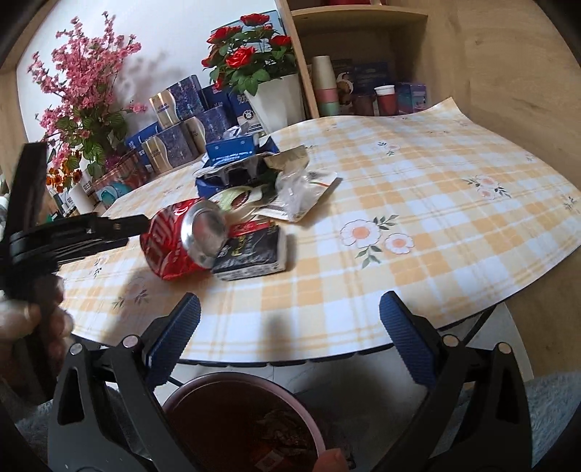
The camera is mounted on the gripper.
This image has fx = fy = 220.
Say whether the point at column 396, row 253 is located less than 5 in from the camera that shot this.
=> No.
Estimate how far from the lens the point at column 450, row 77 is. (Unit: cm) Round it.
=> It's 42 cm away.
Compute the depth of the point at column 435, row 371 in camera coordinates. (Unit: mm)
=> That's 53 mm.
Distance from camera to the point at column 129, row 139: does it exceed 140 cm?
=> No.
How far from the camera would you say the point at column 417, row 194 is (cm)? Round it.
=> Somewhere near 23 cm.
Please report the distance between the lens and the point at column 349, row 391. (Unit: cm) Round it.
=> Close to 47 cm.
